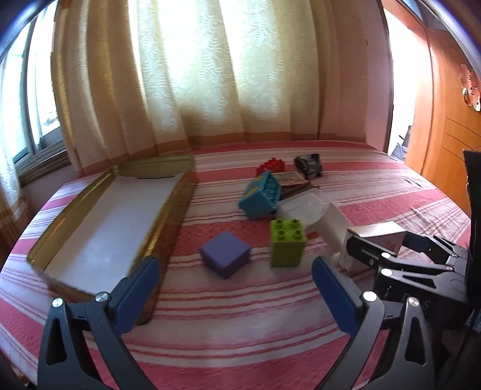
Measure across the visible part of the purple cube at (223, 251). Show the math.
Physical size ≈ 4.3 cm
Edges: (212, 238), (239, 269)
Size in the image = √((239 − 212)² + (269 − 238)²) = 41 px
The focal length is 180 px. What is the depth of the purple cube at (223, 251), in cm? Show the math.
Depth = focal length × physical size / size in the image = 180 × 4.3 / 41 = 18.9 cm
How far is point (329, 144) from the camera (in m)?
0.529
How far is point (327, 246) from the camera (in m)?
0.194
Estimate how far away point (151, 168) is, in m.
0.345
